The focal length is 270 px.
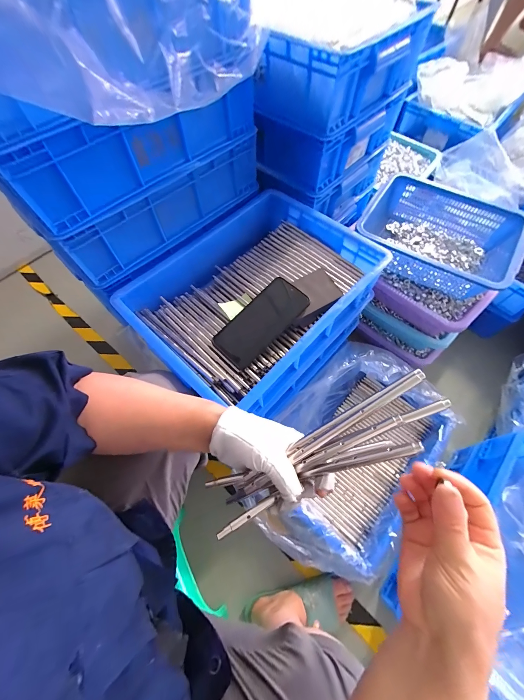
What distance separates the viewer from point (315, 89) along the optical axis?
447 mm

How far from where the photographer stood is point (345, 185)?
615 millimetres

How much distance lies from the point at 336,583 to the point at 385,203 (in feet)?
2.873

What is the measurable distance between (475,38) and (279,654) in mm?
1598

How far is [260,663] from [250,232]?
0.664 metres

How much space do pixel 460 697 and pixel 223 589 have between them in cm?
57.9

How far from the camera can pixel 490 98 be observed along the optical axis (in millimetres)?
861

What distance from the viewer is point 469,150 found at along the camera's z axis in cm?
75.1

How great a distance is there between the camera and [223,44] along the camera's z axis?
0.367 meters

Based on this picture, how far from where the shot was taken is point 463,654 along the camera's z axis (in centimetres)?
16.7

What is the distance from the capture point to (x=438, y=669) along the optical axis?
0.565 ft

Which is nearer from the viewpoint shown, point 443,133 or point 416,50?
point 416,50

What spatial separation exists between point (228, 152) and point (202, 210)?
0.108m

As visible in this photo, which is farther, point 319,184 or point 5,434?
point 319,184

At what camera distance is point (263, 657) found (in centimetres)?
29.9

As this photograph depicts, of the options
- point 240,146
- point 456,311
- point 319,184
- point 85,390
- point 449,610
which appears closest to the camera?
point 449,610

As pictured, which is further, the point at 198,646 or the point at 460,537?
the point at 198,646

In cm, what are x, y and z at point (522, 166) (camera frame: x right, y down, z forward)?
(81.9, -57.9, 84.1)

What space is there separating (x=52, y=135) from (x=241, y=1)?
1.021ft

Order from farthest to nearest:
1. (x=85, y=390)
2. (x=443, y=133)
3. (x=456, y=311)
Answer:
(x=443, y=133), (x=456, y=311), (x=85, y=390)

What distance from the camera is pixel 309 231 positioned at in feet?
1.804

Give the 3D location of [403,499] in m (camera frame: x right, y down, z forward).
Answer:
(0.134, 0.141, 0.253)

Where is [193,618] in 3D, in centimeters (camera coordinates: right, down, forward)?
(-8.2, 32.3, 32.2)
